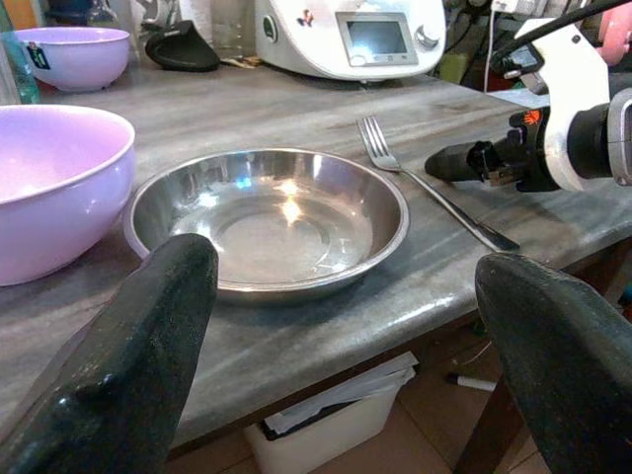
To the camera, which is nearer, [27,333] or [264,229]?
[27,333]

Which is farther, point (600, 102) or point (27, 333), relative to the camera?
point (600, 102)

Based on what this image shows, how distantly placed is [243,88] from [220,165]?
328mm

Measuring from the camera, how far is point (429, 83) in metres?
0.638

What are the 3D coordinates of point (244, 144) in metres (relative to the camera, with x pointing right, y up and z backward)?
(-0.072, 0.088, -0.385)

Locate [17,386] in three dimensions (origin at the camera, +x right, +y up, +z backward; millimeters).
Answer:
(-122, -61, -161)

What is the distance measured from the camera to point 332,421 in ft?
2.382

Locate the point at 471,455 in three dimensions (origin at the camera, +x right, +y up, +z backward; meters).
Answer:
(0.288, -0.416, -0.748)

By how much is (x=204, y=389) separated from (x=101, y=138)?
17.2 centimetres

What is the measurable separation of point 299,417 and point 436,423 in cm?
42.2

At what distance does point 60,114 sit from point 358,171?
0.639 feet

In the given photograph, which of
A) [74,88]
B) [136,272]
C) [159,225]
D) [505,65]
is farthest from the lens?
[74,88]

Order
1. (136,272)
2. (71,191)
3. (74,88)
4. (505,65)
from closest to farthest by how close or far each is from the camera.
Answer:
(136,272) → (71,191) → (505,65) → (74,88)

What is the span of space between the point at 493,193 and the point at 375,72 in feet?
1.079

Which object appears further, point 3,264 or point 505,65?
point 505,65

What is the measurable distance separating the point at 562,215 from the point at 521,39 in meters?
0.127

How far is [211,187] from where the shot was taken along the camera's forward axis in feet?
0.879

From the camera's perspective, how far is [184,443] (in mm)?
158

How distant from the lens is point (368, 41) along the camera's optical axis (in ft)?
1.888

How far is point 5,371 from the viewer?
166 millimetres

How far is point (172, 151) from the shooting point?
1.194 ft

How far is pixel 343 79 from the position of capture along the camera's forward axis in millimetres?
602

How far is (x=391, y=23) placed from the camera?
23.45 inches
